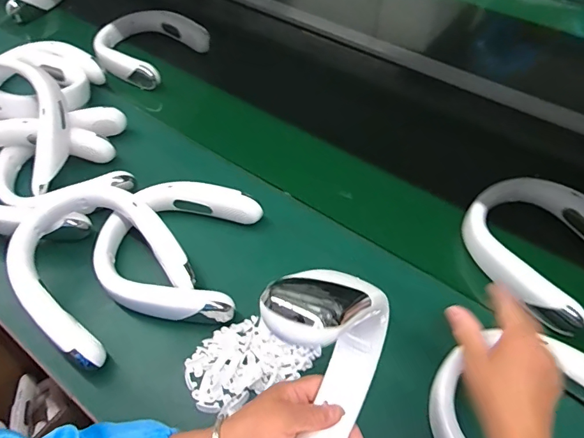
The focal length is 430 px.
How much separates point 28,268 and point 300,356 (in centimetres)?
34.1

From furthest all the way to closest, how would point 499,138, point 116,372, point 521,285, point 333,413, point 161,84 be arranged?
1. point 499,138
2. point 161,84
3. point 521,285
4. point 116,372
5. point 333,413

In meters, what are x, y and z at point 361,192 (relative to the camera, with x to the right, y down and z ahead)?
(0.110, -0.042, 0.698)

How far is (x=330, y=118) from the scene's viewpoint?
2018 millimetres

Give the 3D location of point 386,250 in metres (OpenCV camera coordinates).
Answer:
(0.139, 0.047, 0.651)

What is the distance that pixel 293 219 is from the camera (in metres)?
0.664

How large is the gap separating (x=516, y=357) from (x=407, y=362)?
212 mm

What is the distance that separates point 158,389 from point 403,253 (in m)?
0.382

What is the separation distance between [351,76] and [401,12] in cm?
32.3

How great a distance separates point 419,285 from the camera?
0.612 meters

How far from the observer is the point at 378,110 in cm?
194.1

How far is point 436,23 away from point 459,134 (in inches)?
25.68

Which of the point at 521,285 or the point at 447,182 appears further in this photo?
the point at 447,182

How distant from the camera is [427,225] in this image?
0.681 m

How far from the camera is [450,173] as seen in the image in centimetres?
186.0

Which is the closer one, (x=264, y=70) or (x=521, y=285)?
(x=521, y=285)

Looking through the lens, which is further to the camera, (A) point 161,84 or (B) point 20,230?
(A) point 161,84

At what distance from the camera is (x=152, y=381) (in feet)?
1.667

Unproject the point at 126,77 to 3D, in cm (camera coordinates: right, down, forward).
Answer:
(-32.5, -27.8, 83.8)

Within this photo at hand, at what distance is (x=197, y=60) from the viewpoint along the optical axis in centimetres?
190.4

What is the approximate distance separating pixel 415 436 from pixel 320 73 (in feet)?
5.419

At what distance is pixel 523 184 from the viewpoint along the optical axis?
68.0 cm

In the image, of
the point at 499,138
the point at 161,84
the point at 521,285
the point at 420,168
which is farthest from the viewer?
the point at 420,168
